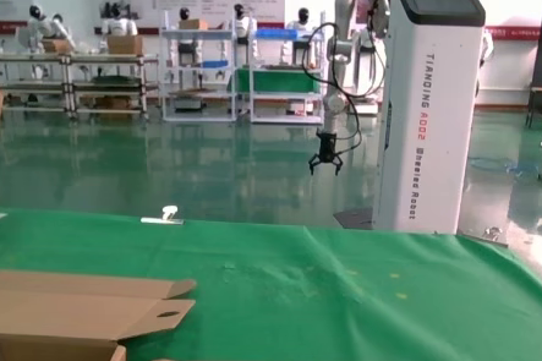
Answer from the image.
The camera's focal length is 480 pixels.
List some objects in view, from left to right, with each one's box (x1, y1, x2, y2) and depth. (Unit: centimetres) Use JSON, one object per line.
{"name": "brown cardboard box", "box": [42, 39, 72, 54], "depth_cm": 561.7}
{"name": "brown cardboard box", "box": [106, 35, 144, 56], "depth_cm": 541.9}
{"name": "white metal shelf", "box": [159, 12, 239, 122], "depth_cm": 589.5}
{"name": "green storage bin", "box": [236, 67, 319, 93], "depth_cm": 538.0}

